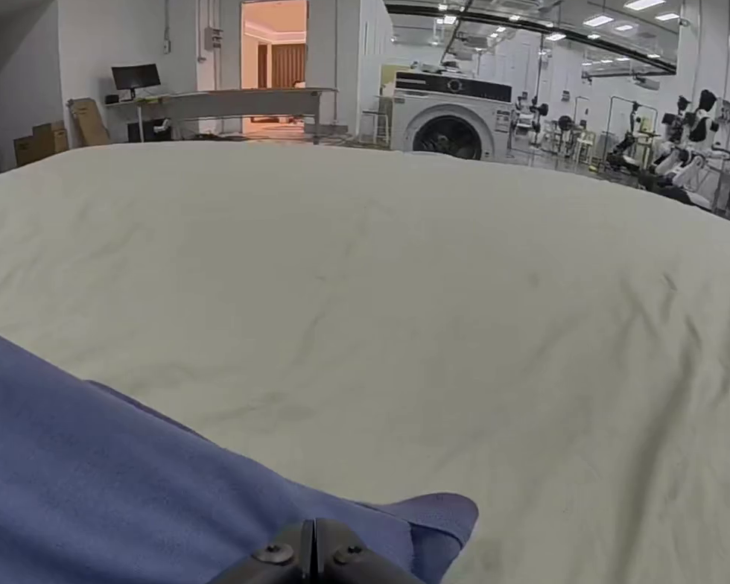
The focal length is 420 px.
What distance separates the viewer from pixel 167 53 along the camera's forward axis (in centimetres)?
548.8

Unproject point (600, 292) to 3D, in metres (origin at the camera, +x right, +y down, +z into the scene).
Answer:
(0.193, -0.004, 0.317)

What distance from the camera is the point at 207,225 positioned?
1.270 feet

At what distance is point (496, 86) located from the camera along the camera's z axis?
1.864m

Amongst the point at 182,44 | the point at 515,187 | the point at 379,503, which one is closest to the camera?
the point at 379,503

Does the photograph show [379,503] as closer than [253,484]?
Yes

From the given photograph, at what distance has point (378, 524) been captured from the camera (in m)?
0.144

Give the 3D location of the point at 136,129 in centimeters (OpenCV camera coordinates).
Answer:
(-313.5, -239.1, 515.3)

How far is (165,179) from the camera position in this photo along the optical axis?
58.3cm

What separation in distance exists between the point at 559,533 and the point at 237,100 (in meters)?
2.041

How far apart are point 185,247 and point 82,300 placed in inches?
4.21

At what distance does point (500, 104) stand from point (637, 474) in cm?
207.5

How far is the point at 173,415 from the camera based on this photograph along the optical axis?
17.1 cm

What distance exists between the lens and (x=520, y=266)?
34.8cm

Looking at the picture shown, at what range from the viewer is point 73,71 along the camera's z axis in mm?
4081

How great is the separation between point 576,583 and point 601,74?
8.890m

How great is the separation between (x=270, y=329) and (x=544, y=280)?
0.221m

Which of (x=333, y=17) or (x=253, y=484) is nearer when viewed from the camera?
(x=253, y=484)

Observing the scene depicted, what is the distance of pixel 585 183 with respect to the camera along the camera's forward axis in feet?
2.746

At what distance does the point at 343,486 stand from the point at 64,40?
6.103 meters

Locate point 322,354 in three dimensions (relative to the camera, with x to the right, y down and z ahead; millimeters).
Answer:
(-22, 33, 219)

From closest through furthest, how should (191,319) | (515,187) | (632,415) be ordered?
(632,415) < (191,319) < (515,187)

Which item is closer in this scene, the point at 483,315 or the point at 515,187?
the point at 483,315
